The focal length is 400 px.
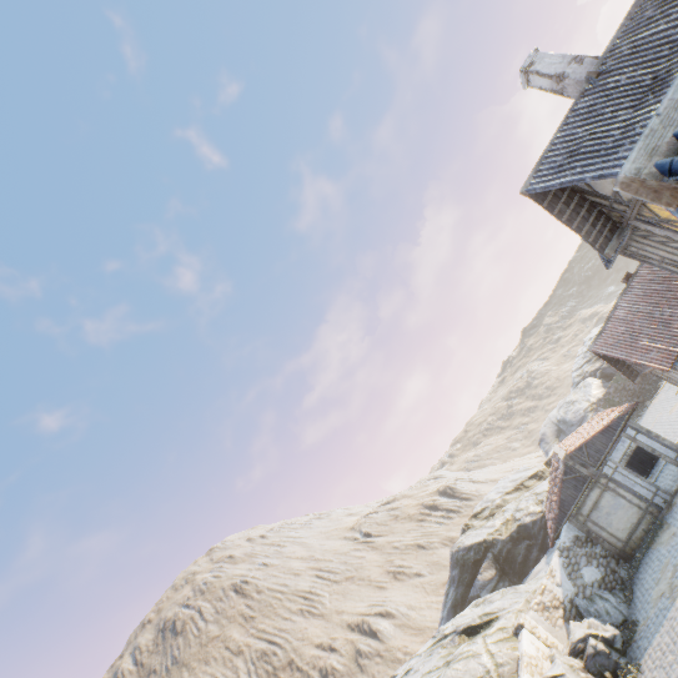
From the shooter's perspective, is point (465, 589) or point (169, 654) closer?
point (465, 589)

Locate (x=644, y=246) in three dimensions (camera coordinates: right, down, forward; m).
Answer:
(11.96, -3.63, 14.75)

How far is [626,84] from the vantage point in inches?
416

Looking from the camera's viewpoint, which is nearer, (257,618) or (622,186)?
(622,186)

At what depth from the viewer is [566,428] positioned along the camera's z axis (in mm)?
39319

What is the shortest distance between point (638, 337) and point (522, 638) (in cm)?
1417

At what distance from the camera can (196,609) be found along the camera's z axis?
2722 inches

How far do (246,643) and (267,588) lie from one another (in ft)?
29.8

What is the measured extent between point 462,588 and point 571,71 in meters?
33.6

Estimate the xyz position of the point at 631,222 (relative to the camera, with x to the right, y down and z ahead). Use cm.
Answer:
(962, -384, 1240)

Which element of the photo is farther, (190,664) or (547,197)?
(190,664)

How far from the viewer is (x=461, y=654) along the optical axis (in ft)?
55.4

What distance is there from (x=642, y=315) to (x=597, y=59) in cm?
1256

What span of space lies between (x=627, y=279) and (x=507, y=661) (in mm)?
19120

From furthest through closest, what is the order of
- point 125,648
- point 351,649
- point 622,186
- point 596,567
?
point 125,648, point 351,649, point 596,567, point 622,186

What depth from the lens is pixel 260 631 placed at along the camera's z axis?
56.3m

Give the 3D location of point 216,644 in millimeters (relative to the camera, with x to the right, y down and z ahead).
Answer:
(-16635, 42185, 58766)

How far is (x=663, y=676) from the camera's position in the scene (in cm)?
1185

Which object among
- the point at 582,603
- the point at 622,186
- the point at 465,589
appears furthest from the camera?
the point at 465,589

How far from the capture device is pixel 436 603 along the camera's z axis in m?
44.4

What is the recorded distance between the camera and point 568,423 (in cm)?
3900

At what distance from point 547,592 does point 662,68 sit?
63.7 ft

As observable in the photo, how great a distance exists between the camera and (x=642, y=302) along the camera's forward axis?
19.4 m
